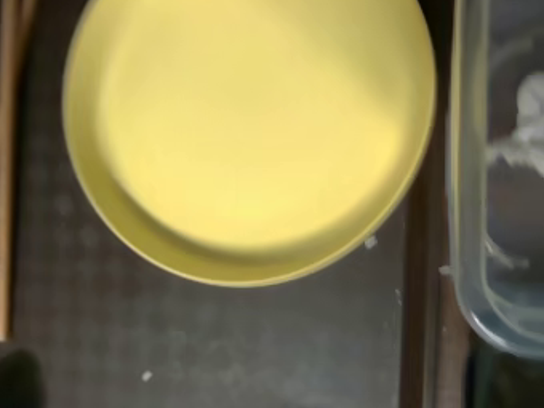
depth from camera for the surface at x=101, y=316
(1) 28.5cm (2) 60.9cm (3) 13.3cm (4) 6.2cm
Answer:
1
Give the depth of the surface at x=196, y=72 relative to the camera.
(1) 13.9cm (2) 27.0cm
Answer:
2
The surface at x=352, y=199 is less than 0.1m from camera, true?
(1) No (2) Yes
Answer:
1
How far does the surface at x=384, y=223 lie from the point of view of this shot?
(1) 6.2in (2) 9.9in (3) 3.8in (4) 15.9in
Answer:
2
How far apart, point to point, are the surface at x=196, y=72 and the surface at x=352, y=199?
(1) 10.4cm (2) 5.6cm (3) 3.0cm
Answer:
1
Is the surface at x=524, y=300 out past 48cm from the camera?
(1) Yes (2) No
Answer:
2
